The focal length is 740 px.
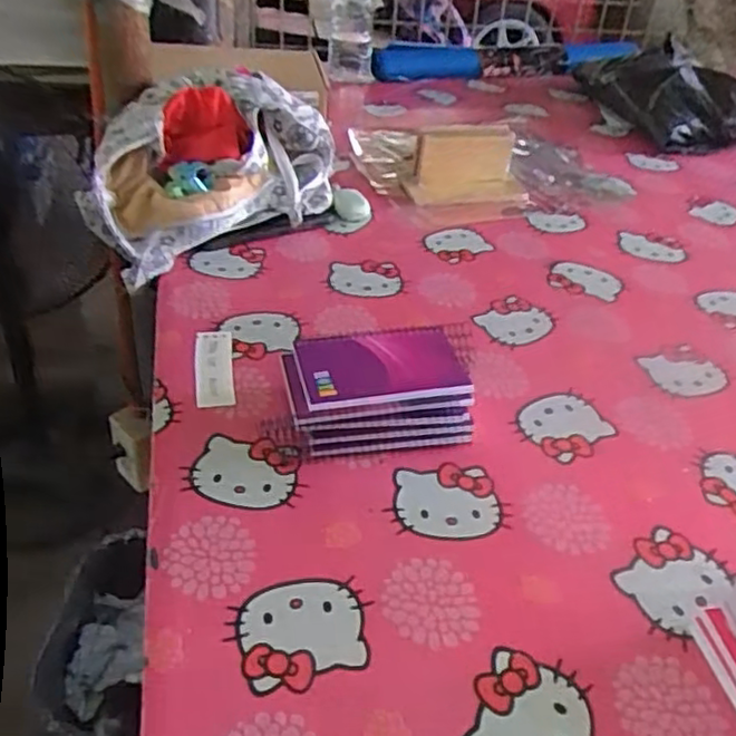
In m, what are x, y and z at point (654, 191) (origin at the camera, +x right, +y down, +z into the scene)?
(0.407, -0.252, 1.050)

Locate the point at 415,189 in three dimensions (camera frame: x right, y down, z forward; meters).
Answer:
(0.062, -0.235, 0.966)

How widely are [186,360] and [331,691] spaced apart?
13.44 inches

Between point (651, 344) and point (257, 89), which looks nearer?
point (651, 344)

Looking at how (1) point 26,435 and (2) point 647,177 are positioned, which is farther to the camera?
(1) point 26,435

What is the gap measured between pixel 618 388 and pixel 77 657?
83.3 centimetres

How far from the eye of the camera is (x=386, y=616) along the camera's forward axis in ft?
1.552

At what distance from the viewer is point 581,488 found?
571 millimetres

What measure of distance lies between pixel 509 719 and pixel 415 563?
0.116m

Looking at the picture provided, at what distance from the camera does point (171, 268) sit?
77.6 centimetres

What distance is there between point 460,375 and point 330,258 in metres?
0.310

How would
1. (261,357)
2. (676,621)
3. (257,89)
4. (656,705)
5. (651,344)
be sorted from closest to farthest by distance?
1. (656,705)
2. (676,621)
3. (261,357)
4. (651,344)
5. (257,89)

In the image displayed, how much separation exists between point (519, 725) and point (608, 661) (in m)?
0.074

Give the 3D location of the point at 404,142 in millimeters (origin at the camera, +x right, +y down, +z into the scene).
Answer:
(56, -348, 1137)

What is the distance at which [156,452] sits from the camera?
0.576 meters

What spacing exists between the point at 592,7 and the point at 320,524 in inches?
56.58

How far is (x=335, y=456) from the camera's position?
577 millimetres

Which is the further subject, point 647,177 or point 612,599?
point 647,177

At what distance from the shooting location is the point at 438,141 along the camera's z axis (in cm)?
92.5

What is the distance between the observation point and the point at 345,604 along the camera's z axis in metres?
0.479

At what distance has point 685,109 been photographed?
46.02 inches

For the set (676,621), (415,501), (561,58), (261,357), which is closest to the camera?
(676,621)

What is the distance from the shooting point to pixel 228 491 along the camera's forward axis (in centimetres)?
55.0
